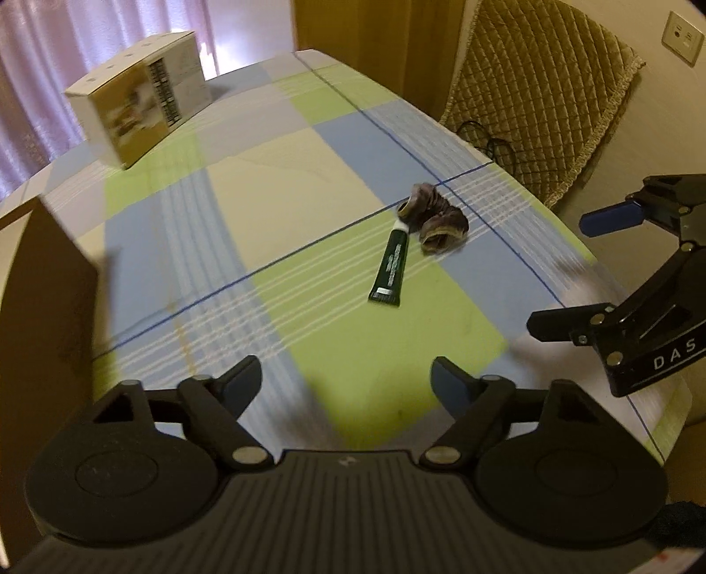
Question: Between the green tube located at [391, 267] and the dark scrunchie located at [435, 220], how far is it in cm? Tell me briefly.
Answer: roughly 5.3 cm

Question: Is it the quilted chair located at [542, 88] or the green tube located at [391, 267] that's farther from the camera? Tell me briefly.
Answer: The quilted chair lies farther out.

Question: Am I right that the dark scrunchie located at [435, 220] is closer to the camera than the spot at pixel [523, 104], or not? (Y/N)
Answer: Y

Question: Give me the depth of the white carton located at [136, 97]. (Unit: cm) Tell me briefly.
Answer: It's roughly 31.6 cm from the lens.

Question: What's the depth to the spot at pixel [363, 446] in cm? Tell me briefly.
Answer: Roughly 20.5 cm from the viewpoint.

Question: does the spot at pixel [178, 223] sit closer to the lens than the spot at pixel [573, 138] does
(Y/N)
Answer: Y

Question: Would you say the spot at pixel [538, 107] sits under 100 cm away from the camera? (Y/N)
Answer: Y

